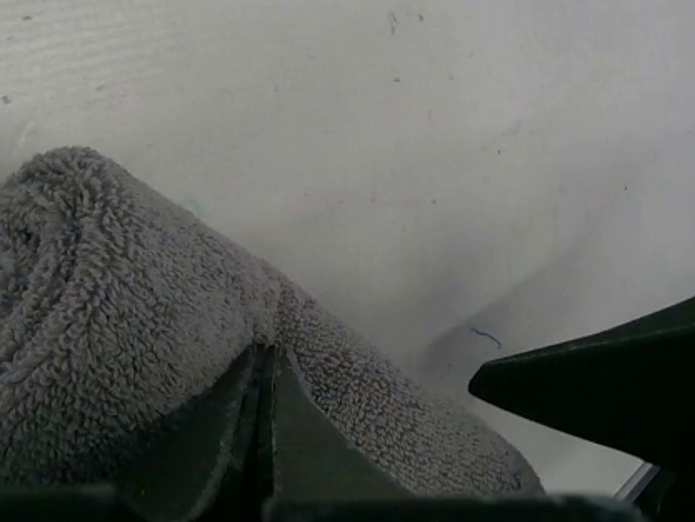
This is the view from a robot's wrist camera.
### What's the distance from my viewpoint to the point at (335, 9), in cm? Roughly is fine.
22cm

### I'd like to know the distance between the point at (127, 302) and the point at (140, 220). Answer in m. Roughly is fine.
0.02m

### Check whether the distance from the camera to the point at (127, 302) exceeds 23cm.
No

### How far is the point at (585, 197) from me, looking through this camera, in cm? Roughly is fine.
33cm

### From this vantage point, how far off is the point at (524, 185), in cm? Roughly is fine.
30cm

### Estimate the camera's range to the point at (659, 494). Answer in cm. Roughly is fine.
38cm

